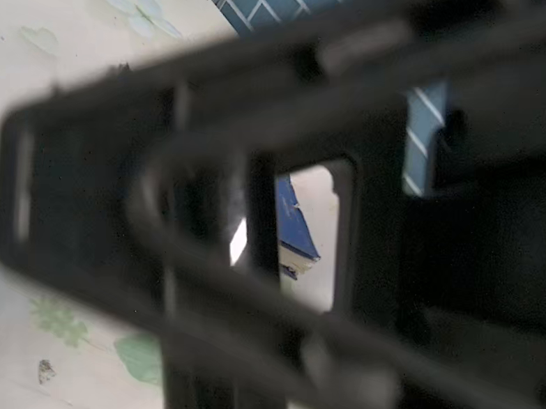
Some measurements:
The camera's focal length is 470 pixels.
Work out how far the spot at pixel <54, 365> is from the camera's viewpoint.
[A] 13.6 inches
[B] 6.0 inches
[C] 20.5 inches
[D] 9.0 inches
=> D
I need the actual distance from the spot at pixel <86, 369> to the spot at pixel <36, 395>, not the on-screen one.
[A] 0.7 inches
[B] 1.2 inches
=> B
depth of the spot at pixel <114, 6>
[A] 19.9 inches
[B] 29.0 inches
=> A
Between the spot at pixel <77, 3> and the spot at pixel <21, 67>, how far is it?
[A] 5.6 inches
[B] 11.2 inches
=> A
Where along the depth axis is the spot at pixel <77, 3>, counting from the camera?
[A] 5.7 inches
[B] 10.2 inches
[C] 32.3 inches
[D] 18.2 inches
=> D
